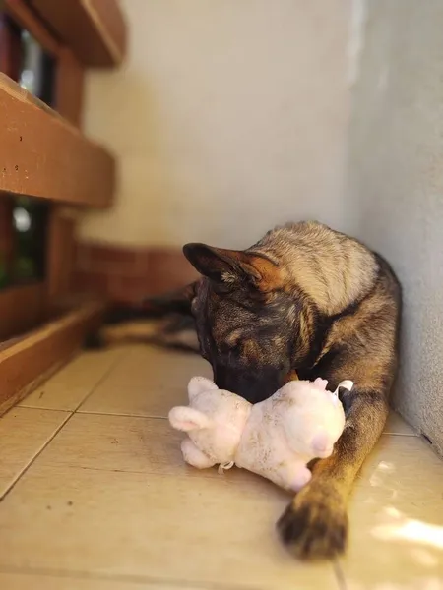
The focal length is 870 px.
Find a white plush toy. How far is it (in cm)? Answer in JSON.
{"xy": [262, 430], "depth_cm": 101.4}
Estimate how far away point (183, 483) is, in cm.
103.3
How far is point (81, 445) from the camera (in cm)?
111.3
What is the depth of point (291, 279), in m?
1.188
